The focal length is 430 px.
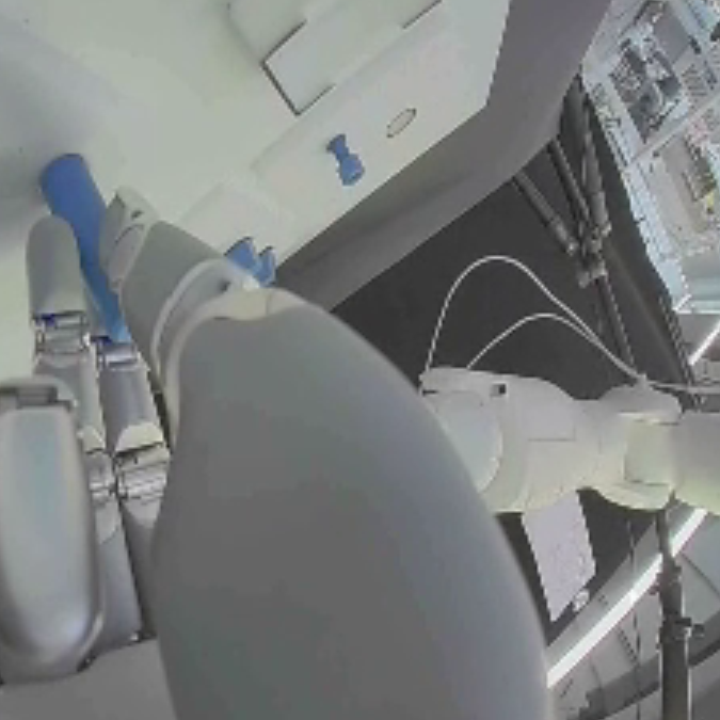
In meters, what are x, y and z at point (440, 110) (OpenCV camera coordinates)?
(0.061, -0.136, 0.288)

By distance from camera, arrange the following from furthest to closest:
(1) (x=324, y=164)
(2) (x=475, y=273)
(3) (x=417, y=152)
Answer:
(2) (x=475, y=273)
(3) (x=417, y=152)
(1) (x=324, y=164)

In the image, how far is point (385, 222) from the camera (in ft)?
1.601

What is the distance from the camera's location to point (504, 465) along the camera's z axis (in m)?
0.387

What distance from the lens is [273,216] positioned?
0.271 meters

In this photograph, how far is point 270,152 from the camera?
20.5cm

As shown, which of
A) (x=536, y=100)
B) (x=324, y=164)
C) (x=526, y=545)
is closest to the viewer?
(x=324, y=164)

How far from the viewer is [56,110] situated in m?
0.101

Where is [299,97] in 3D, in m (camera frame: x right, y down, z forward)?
(-0.018, -0.076, 0.147)

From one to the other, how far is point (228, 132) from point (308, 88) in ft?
0.151

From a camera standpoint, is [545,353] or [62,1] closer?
[62,1]

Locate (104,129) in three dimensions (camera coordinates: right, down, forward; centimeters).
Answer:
(-8.3, -6.5, 12.1)

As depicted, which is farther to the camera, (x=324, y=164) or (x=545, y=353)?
(x=545, y=353)

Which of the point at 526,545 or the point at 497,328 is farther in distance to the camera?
the point at 526,545

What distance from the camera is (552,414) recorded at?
1.368 feet

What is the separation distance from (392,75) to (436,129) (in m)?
0.125

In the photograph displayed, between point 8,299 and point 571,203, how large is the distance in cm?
87.2

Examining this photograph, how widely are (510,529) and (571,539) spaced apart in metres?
0.225

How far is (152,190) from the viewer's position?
169 millimetres

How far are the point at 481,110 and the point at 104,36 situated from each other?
320mm

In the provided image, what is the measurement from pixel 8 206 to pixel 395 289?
0.722 meters

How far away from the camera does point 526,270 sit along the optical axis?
2.555ft

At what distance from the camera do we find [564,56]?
0.357 metres
